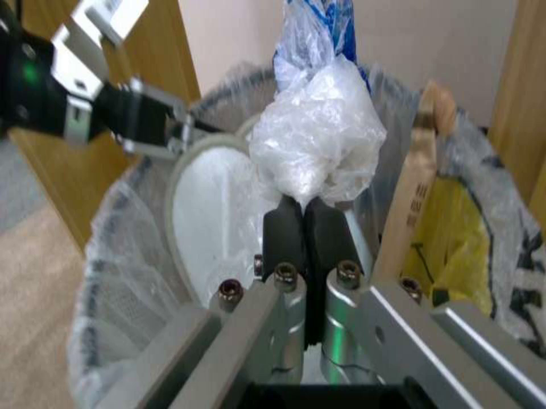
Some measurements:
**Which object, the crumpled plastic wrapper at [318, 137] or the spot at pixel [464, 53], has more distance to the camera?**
the spot at pixel [464, 53]

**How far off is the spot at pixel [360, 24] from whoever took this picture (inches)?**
~27.2 inches

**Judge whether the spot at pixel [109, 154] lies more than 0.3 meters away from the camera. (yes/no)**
yes

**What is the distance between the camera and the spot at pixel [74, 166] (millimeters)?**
~505 millimeters

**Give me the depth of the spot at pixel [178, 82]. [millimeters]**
~680 millimeters

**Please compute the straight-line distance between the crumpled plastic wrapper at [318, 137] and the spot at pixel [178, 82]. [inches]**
~25.4 inches

